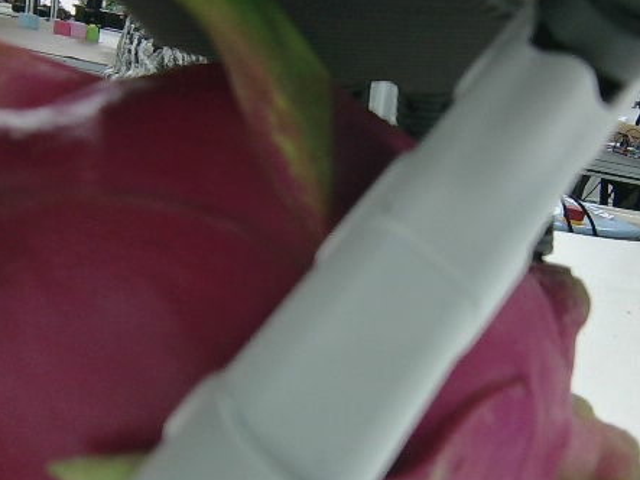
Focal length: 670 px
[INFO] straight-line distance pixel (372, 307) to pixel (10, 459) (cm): 4.8
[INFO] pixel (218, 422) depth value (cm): 6.4
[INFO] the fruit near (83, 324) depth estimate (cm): 7.8
